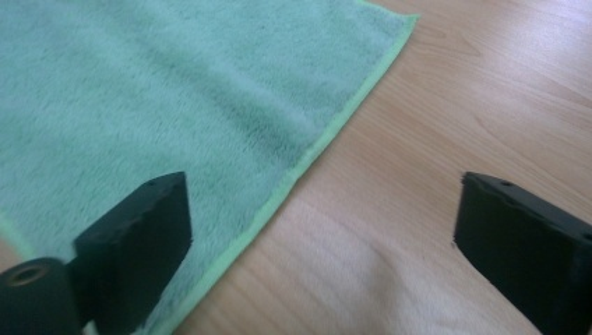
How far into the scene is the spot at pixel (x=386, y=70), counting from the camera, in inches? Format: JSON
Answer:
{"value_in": 7.3}
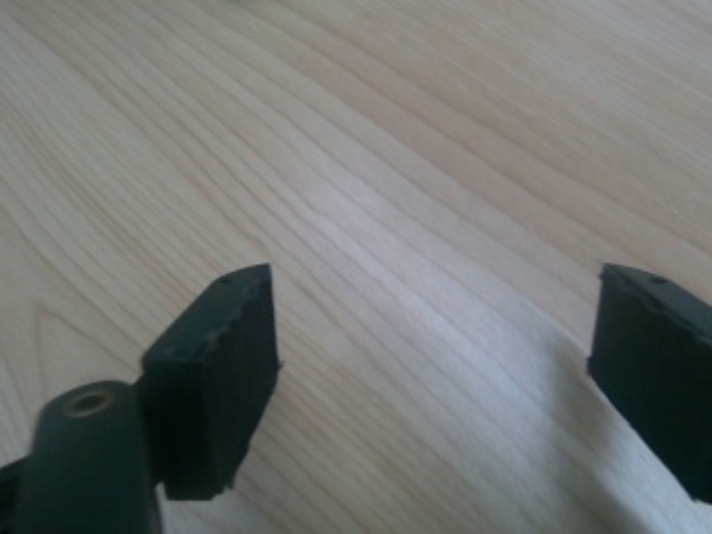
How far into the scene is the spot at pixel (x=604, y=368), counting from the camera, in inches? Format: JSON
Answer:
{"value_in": 3.5}
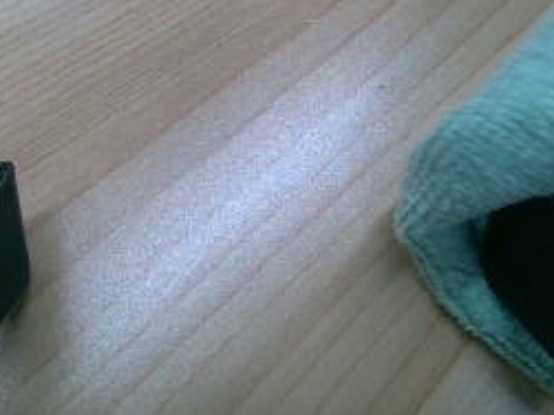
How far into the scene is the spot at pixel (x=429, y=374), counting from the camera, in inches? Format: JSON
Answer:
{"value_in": 3.8}
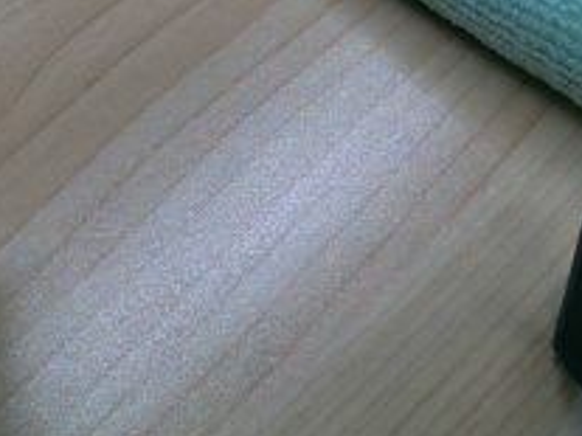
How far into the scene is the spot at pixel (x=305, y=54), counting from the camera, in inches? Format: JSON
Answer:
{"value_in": 4.8}
